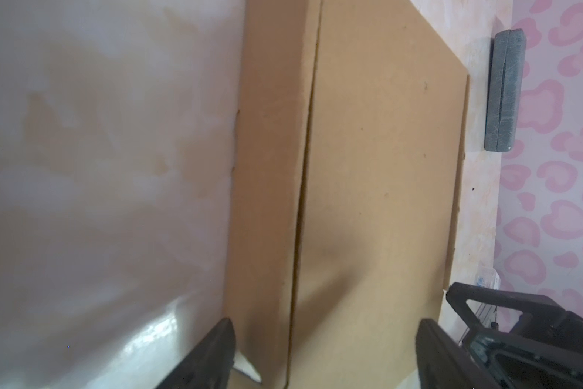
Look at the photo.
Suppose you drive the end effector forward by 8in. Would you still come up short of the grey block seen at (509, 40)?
Yes
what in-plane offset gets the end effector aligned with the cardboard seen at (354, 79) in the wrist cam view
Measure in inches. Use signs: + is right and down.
[0.5, -3.2]
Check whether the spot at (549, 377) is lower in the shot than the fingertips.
Yes
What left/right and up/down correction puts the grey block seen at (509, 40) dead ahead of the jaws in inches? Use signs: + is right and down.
[10.6, -4.3]
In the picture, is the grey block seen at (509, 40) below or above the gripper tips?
Above
